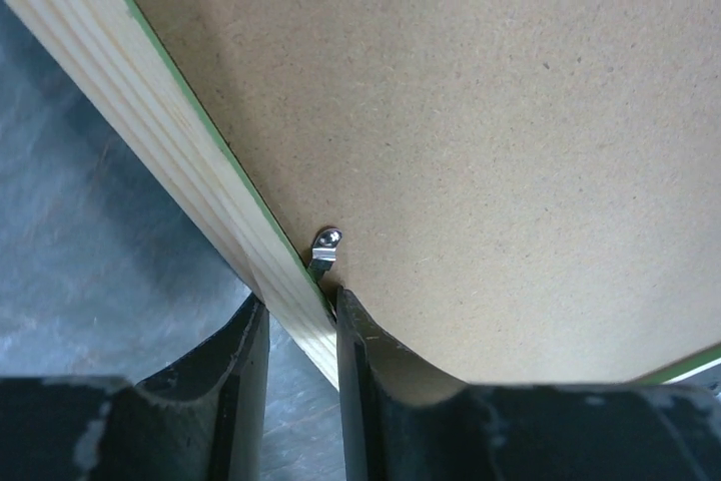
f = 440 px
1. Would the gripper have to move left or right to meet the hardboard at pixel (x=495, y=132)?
Right.
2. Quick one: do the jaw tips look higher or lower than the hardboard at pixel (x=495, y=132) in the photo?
Lower.
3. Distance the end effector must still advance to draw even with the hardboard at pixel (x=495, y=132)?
2.8 centimeters.
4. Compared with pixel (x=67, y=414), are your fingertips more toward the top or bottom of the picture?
Top.
